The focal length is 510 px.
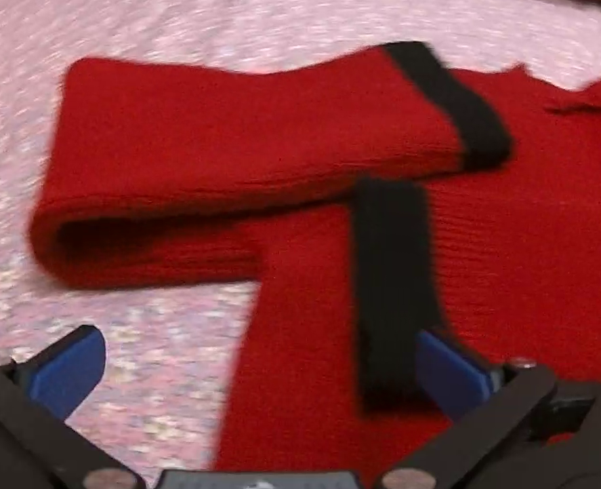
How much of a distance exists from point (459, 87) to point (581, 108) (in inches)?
4.57

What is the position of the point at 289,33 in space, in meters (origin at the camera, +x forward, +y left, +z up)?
(0.367, 0.007, 0.163)

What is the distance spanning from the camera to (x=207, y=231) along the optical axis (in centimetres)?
23.4

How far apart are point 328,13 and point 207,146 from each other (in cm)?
21.5

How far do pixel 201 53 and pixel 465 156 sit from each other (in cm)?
20.2

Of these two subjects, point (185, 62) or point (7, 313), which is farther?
point (185, 62)

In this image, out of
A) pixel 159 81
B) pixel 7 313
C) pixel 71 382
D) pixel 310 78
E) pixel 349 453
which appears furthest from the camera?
pixel 310 78

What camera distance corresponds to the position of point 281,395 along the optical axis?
7.59 inches

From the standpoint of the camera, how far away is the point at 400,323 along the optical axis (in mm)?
203

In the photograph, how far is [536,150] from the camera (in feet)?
0.95

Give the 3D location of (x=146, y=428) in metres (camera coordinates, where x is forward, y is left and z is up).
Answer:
(0.189, 0.061, -0.076)

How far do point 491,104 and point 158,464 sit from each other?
0.29 metres

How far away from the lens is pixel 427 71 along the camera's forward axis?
1.020 ft

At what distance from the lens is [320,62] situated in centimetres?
31.7

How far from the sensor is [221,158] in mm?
238

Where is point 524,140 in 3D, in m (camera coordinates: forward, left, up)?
(0.297, -0.145, 0.064)

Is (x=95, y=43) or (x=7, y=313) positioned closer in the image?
(x=7, y=313)

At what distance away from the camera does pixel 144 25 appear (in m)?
0.36

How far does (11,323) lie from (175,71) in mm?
168

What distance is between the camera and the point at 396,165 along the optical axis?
25.4 centimetres

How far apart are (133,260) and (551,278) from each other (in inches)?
7.87

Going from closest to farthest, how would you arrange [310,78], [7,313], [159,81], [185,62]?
[7,313] → [159,81] → [310,78] → [185,62]

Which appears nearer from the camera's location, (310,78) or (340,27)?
(310,78)
